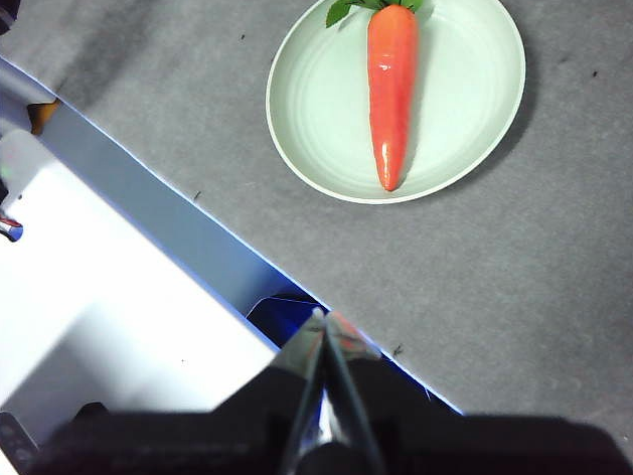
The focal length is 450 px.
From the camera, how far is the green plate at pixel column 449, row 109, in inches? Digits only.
13.8
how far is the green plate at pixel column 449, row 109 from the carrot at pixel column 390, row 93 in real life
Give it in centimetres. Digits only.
5.1
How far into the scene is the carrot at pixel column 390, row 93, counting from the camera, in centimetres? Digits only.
33.3
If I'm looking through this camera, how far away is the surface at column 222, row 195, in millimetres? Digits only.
397
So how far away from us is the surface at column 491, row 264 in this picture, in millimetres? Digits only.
319
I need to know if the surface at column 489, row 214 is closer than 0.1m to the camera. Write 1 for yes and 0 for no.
0
